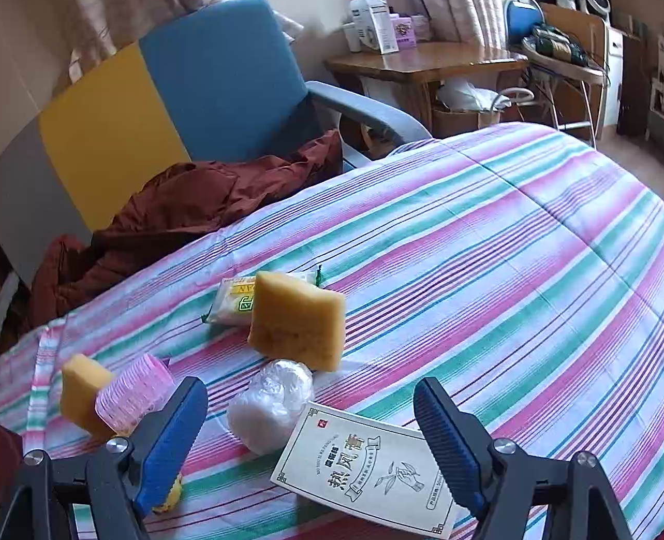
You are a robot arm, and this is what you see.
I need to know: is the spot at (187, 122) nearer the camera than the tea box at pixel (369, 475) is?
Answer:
no
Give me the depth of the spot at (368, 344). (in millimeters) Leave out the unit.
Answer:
240
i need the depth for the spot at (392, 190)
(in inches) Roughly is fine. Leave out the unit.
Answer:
14
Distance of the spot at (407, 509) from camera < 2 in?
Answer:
no
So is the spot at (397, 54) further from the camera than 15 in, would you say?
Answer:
yes
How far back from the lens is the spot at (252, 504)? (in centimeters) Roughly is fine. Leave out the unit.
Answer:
17
